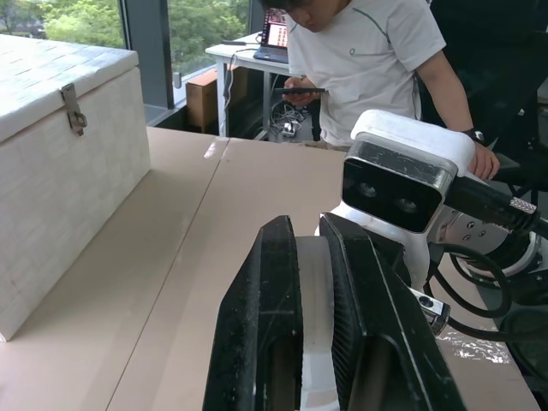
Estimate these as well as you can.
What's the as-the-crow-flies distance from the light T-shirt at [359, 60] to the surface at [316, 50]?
5.6 inches
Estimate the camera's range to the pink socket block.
Pink socket block not found
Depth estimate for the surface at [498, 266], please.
9.8 inches
